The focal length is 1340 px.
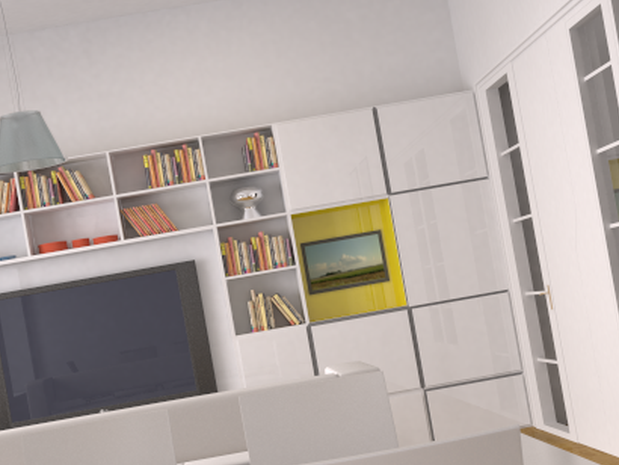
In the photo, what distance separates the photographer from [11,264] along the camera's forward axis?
9703 millimetres

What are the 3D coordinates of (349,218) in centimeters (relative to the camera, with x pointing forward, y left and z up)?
(997, -30, 10)

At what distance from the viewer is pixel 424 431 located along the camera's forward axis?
31.5 ft

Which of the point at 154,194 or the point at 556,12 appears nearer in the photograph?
the point at 556,12

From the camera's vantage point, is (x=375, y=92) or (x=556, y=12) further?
(x=375, y=92)

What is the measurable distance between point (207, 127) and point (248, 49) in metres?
0.66

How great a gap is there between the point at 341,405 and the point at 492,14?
5104 millimetres

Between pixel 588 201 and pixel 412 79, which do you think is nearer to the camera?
pixel 588 201

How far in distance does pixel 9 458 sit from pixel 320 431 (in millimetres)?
1962

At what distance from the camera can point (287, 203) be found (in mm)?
9660

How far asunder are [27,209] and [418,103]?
292 centimetres

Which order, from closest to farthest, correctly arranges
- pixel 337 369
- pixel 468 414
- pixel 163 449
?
pixel 163 449 < pixel 337 369 < pixel 468 414

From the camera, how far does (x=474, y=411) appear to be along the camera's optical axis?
31.6 feet

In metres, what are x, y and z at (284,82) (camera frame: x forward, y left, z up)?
(10.08, 0.19, 1.12)

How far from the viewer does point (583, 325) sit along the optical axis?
25.9 feet

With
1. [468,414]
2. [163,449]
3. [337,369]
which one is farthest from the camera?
[468,414]

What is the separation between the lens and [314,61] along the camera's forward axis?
10114 millimetres

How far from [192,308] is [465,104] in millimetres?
2479

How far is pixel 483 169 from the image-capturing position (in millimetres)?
9752

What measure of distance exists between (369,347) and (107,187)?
7.39 ft

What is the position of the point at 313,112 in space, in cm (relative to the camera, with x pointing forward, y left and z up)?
(1009, -3, 90)

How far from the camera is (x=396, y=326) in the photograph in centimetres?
964

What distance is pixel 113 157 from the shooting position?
988 cm
